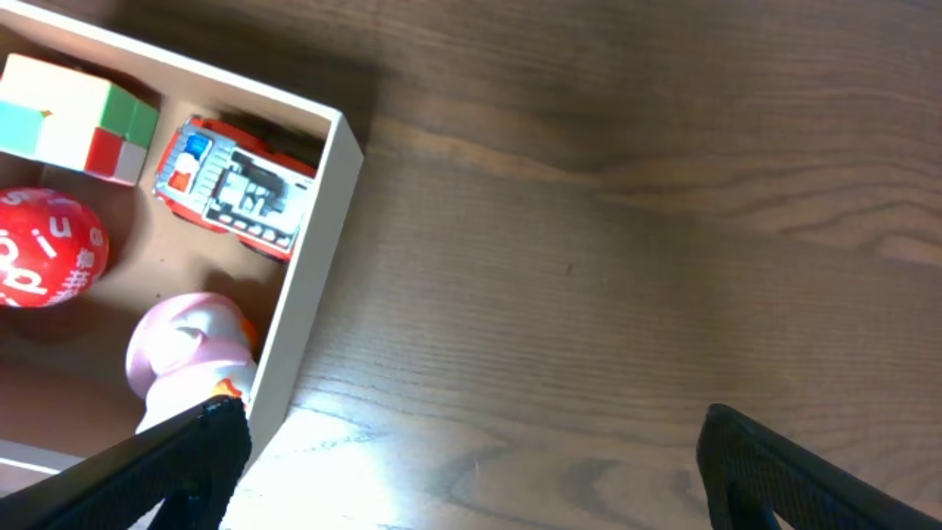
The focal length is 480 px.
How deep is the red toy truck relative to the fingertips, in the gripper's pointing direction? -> 6.0 inches
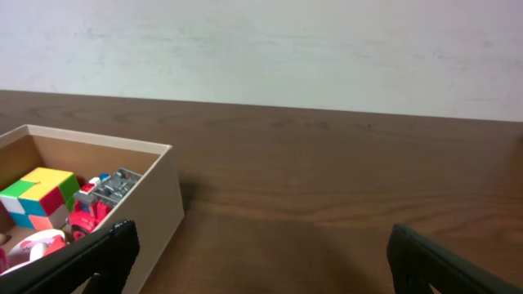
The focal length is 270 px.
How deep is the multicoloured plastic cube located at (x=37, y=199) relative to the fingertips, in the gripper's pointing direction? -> 5.9 inches
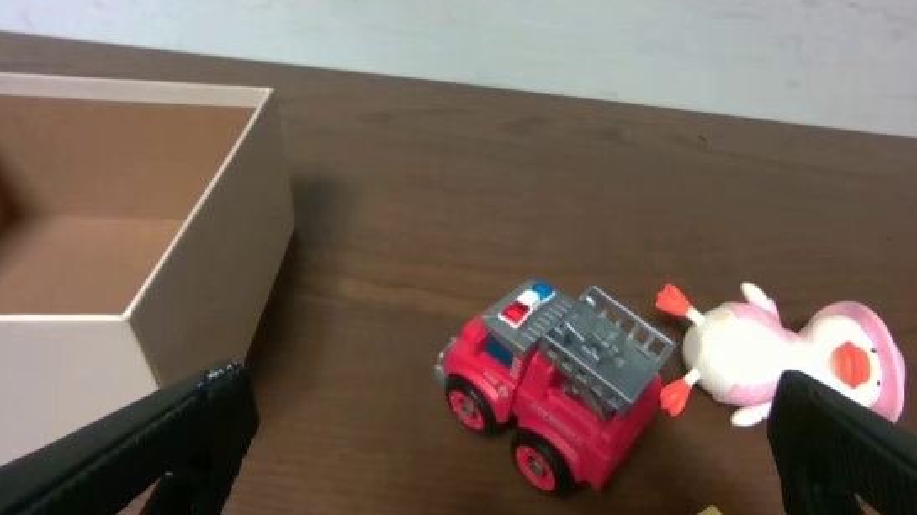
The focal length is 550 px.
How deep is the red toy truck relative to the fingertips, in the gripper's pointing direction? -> 4.1 inches
